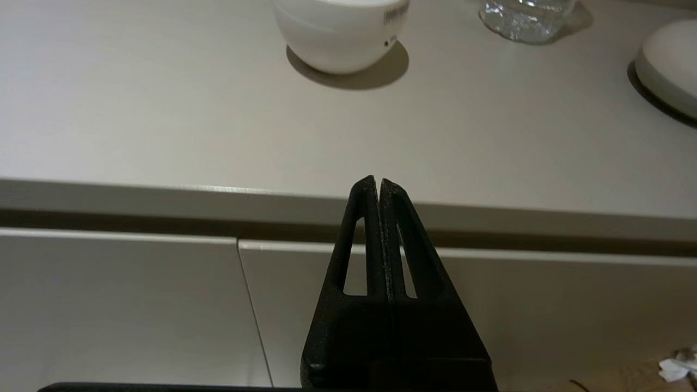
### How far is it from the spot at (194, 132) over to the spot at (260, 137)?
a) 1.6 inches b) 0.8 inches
a)

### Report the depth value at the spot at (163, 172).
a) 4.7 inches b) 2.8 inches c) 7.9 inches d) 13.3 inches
c)

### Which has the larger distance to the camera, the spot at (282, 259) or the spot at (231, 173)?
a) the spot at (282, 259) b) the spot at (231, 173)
a)

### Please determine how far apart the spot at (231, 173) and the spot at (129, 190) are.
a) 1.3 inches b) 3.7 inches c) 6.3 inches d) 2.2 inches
d)

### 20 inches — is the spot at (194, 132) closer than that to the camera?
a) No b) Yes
b)

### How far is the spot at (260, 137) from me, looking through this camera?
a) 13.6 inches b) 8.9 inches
b)

